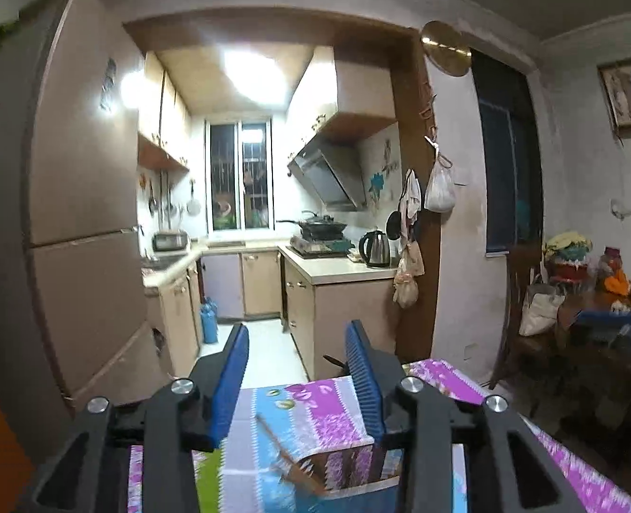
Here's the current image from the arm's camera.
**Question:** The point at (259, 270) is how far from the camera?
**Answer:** 2.90 m

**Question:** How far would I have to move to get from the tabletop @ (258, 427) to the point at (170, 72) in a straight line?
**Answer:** 2.47 m

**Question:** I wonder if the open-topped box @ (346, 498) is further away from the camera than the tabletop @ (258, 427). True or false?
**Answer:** False

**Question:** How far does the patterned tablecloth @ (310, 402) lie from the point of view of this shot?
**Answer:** 0.59 m

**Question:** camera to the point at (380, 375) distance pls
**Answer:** 0.08 m

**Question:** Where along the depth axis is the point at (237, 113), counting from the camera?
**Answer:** 3.09 m

